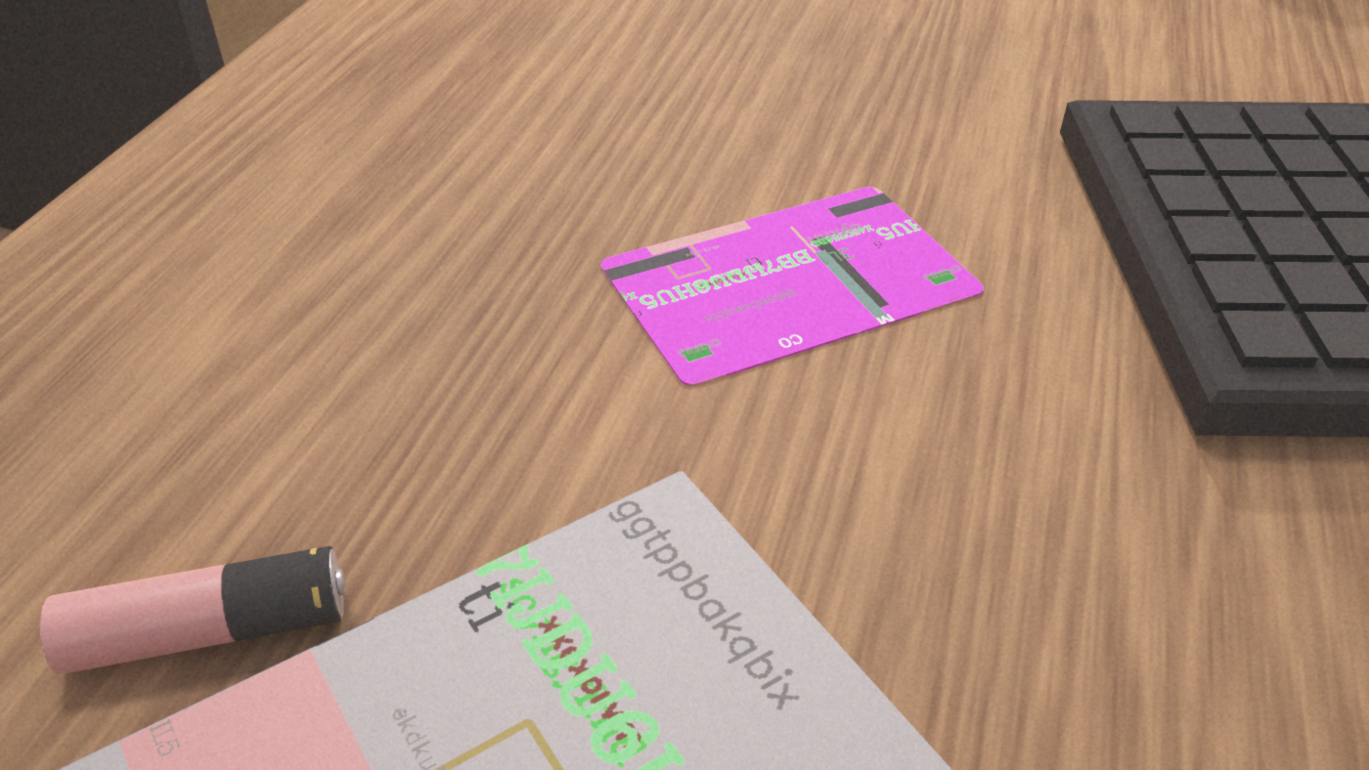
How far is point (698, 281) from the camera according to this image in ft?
0.979

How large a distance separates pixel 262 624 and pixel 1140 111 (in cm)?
27.0

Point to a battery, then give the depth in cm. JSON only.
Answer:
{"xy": [192, 610], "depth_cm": 20.7}

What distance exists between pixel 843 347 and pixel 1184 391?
0.078 meters

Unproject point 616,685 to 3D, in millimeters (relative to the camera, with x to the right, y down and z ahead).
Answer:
(-10, 46, 178)

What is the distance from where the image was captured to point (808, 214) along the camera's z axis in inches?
12.65

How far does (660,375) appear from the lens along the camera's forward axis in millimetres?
273

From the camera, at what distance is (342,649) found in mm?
182

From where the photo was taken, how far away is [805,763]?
169 mm

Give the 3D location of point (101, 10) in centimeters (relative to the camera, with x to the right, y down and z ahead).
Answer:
(-64.6, -41.5, 128.3)

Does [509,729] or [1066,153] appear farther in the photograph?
[1066,153]

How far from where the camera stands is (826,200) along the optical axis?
0.326 metres

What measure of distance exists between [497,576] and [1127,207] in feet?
0.652

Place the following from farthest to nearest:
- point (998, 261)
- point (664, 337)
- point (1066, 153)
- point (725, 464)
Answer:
point (1066, 153), point (998, 261), point (664, 337), point (725, 464)

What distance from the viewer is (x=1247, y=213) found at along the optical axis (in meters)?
0.297

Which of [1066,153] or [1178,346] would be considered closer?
[1178,346]

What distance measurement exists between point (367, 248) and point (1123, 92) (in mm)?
243

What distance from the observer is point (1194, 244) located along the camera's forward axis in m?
0.285
